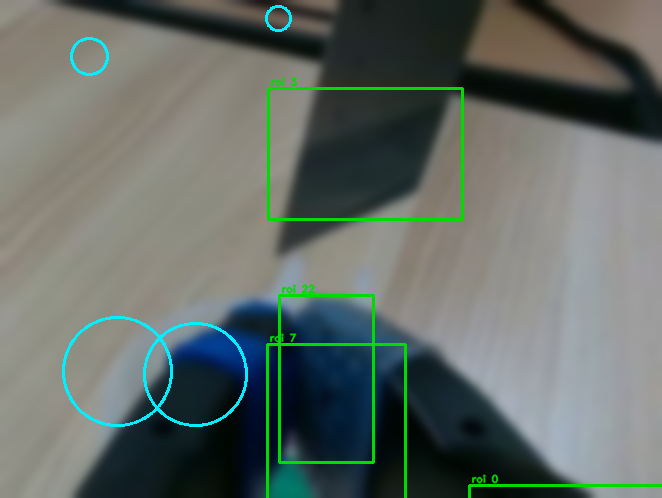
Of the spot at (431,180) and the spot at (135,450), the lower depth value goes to the spot at (135,450).
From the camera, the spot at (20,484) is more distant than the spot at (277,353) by 15.7 centimetres.
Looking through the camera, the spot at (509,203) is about 47.2 centimetres away.
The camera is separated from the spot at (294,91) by 55.5 centimetres.
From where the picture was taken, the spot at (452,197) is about 47.0 centimetres away.
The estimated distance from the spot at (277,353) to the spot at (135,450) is 3.4 centimetres.
